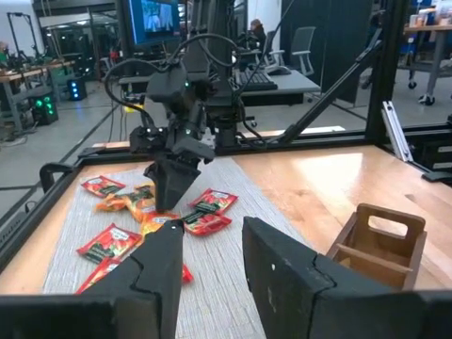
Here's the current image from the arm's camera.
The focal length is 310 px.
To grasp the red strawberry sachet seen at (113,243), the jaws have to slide left.
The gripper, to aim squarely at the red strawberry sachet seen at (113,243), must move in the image down.
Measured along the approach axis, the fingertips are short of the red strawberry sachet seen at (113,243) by 293 millimeters.
